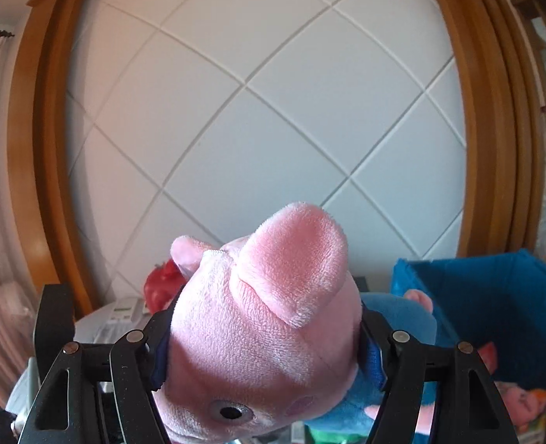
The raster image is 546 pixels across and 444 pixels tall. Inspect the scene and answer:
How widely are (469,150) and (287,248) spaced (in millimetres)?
841

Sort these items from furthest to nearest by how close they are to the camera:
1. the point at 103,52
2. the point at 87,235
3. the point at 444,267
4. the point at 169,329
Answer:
the point at 87,235, the point at 103,52, the point at 444,267, the point at 169,329

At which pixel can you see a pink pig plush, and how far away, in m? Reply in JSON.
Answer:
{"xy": [257, 331], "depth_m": 0.072}

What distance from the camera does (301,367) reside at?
2.78 inches

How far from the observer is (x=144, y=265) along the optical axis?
0.804 metres

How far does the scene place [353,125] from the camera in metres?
0.650

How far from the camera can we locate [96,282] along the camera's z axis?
847 millimetres

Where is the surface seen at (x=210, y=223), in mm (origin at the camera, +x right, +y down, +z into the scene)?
(-197, 4, 749)

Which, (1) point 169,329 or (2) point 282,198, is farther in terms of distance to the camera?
(2) point 282,198

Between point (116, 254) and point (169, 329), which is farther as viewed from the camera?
point (116, 254)

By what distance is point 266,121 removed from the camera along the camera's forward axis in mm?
661

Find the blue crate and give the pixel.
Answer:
(507,299)

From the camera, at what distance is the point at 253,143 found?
2.230 ft

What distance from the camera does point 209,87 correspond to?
0.636m

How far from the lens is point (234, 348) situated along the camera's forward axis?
72 mm

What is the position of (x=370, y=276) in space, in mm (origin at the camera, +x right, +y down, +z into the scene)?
(337, 186, 773)

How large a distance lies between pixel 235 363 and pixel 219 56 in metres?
0.788

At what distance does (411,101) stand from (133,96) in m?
0.919

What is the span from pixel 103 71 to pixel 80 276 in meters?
0.818
